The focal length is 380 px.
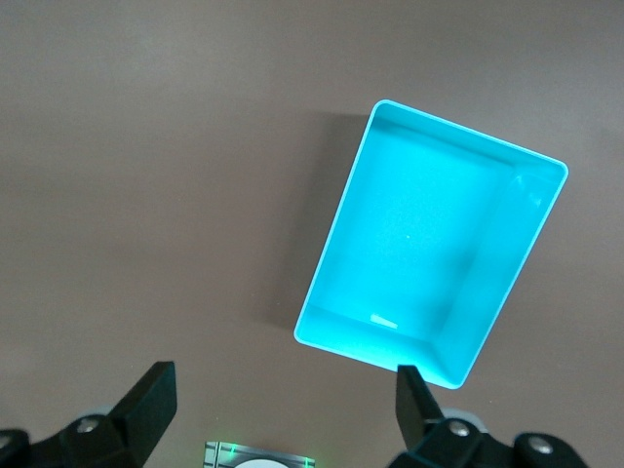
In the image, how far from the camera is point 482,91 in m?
0.507

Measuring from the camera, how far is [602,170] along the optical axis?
528 millimetres

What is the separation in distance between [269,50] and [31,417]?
0.744 meters

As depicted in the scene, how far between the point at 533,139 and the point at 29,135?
71.7 cm

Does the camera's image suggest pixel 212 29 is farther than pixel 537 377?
No

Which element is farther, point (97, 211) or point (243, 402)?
point (243, 402)

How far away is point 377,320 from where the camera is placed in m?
0.595

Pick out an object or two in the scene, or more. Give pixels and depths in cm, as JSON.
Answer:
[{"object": "empty bin", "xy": [487, 312], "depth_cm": 49.2}]

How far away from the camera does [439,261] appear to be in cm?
56.8

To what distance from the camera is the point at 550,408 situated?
0.628 m

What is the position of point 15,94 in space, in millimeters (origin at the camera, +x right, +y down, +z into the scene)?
(-420, -199, 526)

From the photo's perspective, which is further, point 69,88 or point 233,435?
point 233,435

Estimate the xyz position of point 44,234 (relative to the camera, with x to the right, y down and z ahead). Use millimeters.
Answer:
(-417, -2, 577)

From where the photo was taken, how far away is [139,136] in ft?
1.757

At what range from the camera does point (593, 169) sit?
528 mm

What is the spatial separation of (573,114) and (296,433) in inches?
25.90

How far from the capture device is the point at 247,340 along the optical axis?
61.3cm

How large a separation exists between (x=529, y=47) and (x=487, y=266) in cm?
29.6
